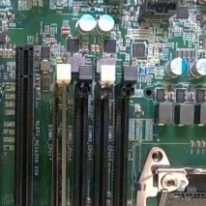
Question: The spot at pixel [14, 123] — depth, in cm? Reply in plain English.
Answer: Along the camera's viewing axis, the spot at pixel [14, 123] is 18.7 centimetres out.

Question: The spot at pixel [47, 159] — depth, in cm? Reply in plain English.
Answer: Along the camera's viewing axis, the spot at pixel [47, 159] is 18.9 centimetres out.

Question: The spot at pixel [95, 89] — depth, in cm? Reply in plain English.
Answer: Along the camera's viewing axis, the spot at pixel [95, 89] is 19.3 centimetres out.

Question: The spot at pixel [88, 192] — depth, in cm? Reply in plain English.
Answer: Along the camera's viewing axis, the spot at pixel [88, 192] is 19.0 centimetres out.

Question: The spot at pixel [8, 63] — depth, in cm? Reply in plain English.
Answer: Along the camera's viewing axis, the spot at pixel [8, 63] is 19.0 centimetres out.

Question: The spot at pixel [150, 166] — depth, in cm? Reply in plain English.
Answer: Along the camera's viewing axis, the spot at pixel [150, 166] is 19.9 centimetres out.

